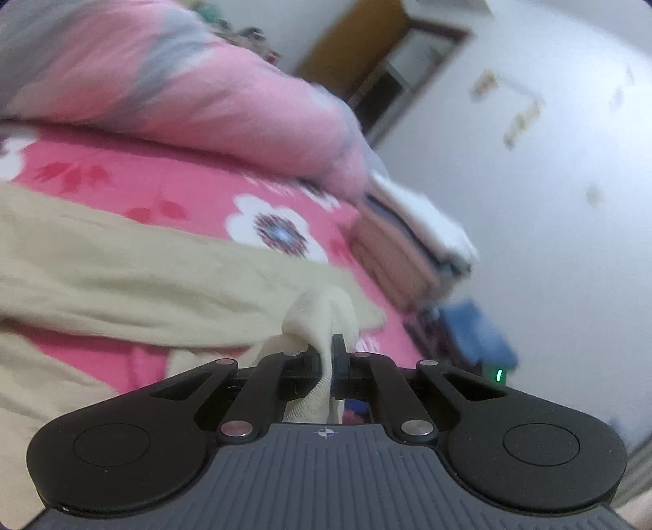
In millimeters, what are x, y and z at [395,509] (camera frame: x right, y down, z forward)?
(12, 41, 39)

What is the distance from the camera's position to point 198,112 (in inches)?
18.12

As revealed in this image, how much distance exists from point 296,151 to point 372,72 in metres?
2.255

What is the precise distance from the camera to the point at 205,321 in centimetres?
27.3

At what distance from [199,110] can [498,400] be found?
574 millimetres

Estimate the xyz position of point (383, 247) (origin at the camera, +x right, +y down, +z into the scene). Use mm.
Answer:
(134, -50, 730)

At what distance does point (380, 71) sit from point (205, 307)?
2.824m

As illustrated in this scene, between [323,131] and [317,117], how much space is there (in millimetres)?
44

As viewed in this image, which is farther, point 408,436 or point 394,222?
point 394,222

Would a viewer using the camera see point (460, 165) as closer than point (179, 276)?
No

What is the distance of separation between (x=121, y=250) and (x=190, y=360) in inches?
4.97

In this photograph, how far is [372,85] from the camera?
2.432 m

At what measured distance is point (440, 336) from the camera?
1.828 feet

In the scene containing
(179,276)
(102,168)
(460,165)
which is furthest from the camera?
(460,165)

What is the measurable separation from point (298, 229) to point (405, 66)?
8.100ft

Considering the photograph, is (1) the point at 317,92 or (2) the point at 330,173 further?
(2) the point at 330,173

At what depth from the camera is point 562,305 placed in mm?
1096

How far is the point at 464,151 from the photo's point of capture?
1.597 metres

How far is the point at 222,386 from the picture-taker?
0.261ft

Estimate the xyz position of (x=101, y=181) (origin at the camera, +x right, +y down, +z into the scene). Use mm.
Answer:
(-318, -121, 328)

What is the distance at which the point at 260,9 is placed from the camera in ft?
5.132

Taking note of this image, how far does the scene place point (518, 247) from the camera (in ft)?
4.302

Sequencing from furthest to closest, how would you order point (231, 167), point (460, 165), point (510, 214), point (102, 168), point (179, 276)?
point (460, 165) > point (510, 214) > point (231, 167) > point (102, 168) > point (179, 276)
